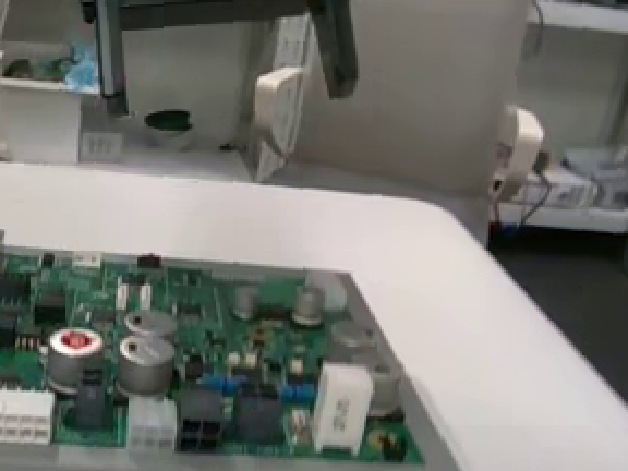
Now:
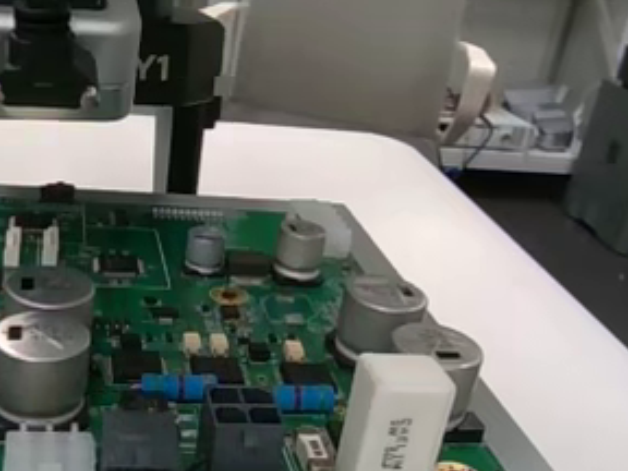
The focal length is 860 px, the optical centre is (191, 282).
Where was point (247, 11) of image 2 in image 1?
[309, 75]
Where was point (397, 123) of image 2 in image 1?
[450, 182]
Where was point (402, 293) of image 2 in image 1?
[365, 333]
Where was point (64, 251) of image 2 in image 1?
[154, 300]
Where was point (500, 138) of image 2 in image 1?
[558, 196]
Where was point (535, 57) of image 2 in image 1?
[595, 117]
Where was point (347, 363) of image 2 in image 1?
hidden
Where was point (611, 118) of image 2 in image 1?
out of view
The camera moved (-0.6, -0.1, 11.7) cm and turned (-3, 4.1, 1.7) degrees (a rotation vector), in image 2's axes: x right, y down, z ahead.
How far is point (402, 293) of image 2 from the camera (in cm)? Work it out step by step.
Match in image 1: (365, 333)
Lens distortion: small
With the camera's turn undone = (365, 333) rotated by (3, -4.1, -1.7) degrees = (302, 283)
Shift in x = 302 − 402 = -100 px
Pixels from centre = 302 − 191 = 111 px
Depth = (focal length × move right − pixels from centre × move ahead) ÷ shift = (860 × (-0.6) − 111 × 11.7) ÷ (-100) = (-516 − 1298.7) ÷ (-100) = -1814.7 ÷ (-100) = 18.1 cm
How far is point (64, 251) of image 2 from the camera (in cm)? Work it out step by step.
Match in image 1: (154, 300)
Lens distortion: small
With the camera's turn undone = (154, 300) rotated by (3, -4.1, -1.7) degrees = (92, 257)
Shift in x = 92 − 64 = 28 px
Pixels from centre = 92 − 191 = -99 px
Depth = (focal length × move right − pixels from centre × move ahead) ÷ shift = (860 × (-0.6) − (-99) × 11.7) ÷ 28 = (-516 − (-1158.3)) ÷ 28 = 642.3 ÷ 28 = 22.9 cm
